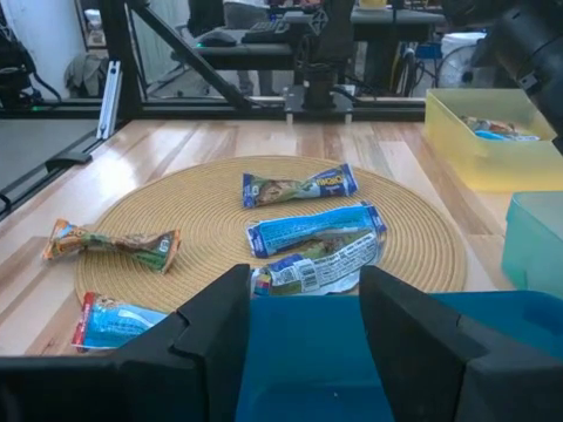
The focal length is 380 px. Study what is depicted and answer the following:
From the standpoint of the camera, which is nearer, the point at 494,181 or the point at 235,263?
the point at 235,263

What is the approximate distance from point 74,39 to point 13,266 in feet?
12.482

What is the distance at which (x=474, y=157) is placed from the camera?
1.505 ft

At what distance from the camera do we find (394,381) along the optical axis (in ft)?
0.273

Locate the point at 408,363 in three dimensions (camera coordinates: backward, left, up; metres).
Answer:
(-0.076, -0.025, -0.031)

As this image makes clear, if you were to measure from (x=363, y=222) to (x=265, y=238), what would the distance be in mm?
97

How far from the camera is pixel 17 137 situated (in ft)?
2.201

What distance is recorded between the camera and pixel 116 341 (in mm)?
240

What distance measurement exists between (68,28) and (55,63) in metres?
0.344

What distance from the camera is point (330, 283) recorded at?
0.986ft

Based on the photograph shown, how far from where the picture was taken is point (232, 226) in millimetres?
400

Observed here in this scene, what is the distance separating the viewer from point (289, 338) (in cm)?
22.7

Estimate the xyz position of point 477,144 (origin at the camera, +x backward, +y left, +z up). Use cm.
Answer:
(-45.0, -22.9, 7.7)

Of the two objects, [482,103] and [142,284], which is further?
[482,103]

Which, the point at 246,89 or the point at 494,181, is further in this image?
the point at 246,89

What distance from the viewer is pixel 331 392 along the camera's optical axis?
0.232 meters

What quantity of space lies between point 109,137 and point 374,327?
0.660 metres
